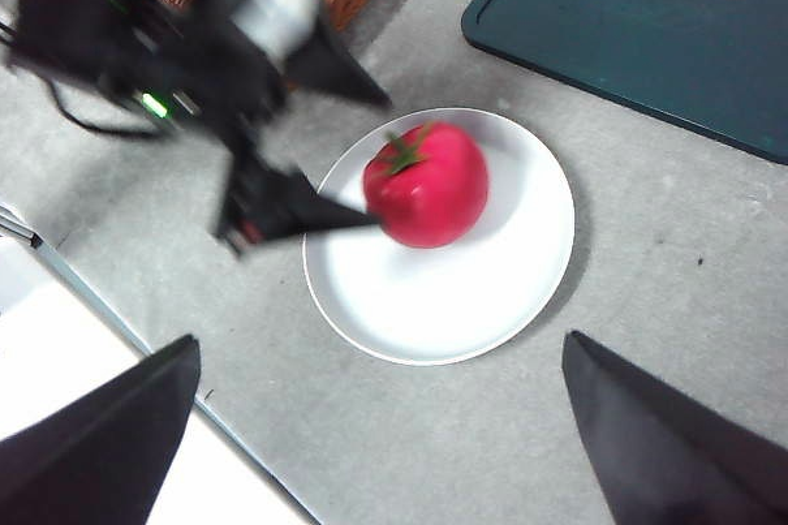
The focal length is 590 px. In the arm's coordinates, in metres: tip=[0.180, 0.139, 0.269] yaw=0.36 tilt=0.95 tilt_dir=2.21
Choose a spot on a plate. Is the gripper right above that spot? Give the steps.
Plate: at (476, 291)
Spot straight below the gripper: (543, 479)
Error right in the image ≈ -0.026 m
Error up in the image ≈ 0.109 m
Image right, in the arm's axes = (cos(yaw), sin(yaw)) = (cos(0.36), sin(0.36)) = (0.936, 0.352)
Image up, in the arm's axes = (-sin(yaw), cos(yaw)) = (-0.352, 0.936)
Move = error right × image right + error up × image up = -0.026 × (0.936, 0.352) + 0.109 × (-0.352, 0.936) = (-0.063, 0.093) m
Goal = tip + move = (0.180, 0.139) + (-0.063, 0.093) = (0.117, 0.232) m
Distance to move = √((-0.063)² + 0.093²) = 0.112 m
Lined up (within 0.02 m)? 0.112 ≥ 0.02, so no
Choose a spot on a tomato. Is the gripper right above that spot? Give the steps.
Tomato: at (427, 185)
Spot straight below the gripper: (543, 479)
Error right in the image ≈ -0.035 m
Error up in the image ≈ 0.147 m
Image right, in the arm's axes = (cos(yaw), sin(yaw)) = (cos(0.36), sin(0.36)) = (0.936, 0.352)
Image up, in the arm's axes = (-sin(yaw), cos(yaw)) = (-0.352, 0.936)
Move = error right × image right + error up × image up = -0.035 × (0.936, 0.352) + 0.147 × (-0.352, 0.936) = (-0.085, 0.125) m
Goal = tip + move = (0.180, 0.139) + (-0.085, 0.125) = (0.095, 0.264) m
Distance to move = √((-0.085)² + 0.125²) = 0.151 m
Lined up (within 0.02 m)? 0.151 ≥ 0.02, so no
